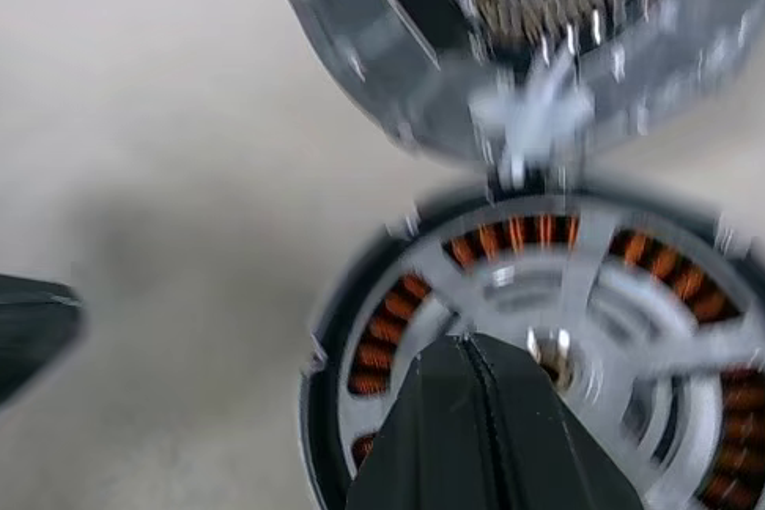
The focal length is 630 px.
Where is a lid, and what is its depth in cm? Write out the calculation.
Pixel: (521, 38)
Edges: (310, 41), (753, 41)
Size in the image = 753 - 310 = 443 px
Physical size ≈ 8.0 cm
Distance from the camera = focal length × physical size / size in the image = 630 × 8.0 / 443 = 11.4 cm
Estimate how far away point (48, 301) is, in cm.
10.6
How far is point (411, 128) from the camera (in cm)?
12.0
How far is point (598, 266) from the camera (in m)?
0.12
